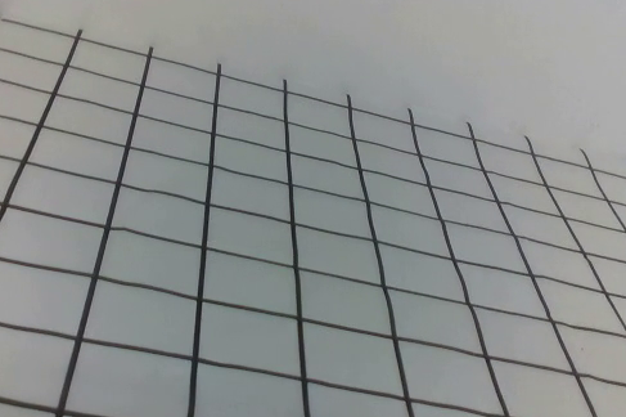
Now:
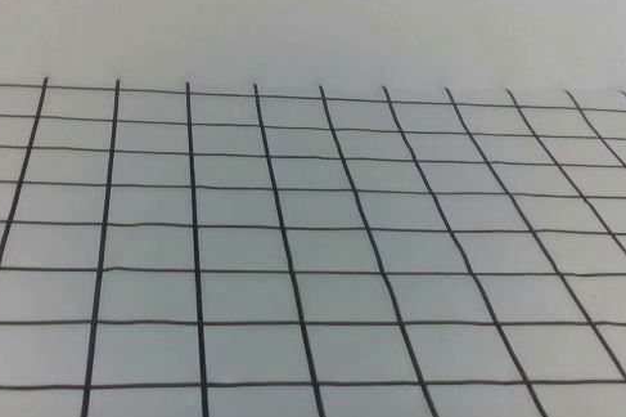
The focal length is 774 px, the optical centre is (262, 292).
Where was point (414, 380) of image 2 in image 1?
[400, 395]
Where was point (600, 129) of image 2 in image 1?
[608, 192]
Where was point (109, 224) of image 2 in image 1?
[123, 185]
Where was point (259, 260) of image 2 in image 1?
[265, 250]
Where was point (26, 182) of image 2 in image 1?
[46, 126]
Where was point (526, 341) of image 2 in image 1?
[512, 379]
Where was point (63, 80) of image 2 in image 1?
[97, 36]
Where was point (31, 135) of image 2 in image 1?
[57, 82]
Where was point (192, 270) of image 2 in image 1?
[198, 246]
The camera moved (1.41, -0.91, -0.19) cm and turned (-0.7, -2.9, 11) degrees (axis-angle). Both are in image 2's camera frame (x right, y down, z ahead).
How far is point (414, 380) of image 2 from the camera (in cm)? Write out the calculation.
Same point in image 1: (400, 395)
Lens distortion: small
Without the rotation = (400, 395) rotated by (0.7, 2.9, -11) degrees = (457, 354)
Disparity in x = 457 − 414 = 43 px
Pixels from centre = 457 − 262 = 195 px
Depth = (focal length × move right − pixels from centre × move ahead) / disparity = (774 × 1.41 − 195 × (-0.19)) / 43 = (1091.34 − (-37.05)) / 43 = 1128.39 / 43 = 26.2 cm
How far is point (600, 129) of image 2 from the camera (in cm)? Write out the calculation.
Same point in image 1: (608, 192)
Lens distortion: small
Without the rotation = (608, 192) rotated by (0.7, 2.9, -11) degrees = (629, 110)
Disparity in x = 629 − 600 = 29 px
Pixels from centre = 629 − 262 = 367 px
Depth = (focal length × move right − pixels from centre × move ahead) / disparity = (774 × 1.41 − 367 × (-0.19)) / 29 = (1091.34 − (-69.73)) / 29 = 1161.07 / 29 = 40.0 cm
